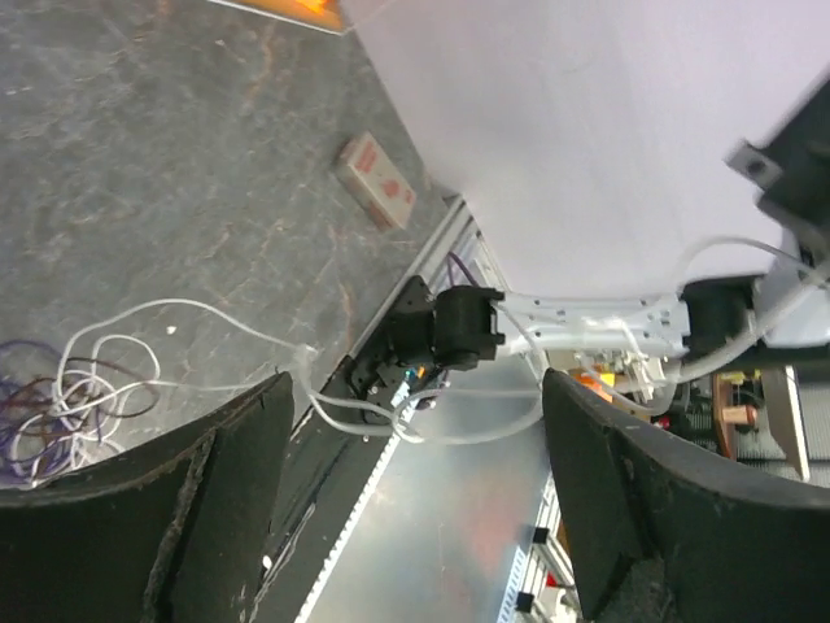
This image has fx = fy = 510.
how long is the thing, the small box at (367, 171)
Taking its longest dimension, the small box at (367, 171) measures about 120 mm.

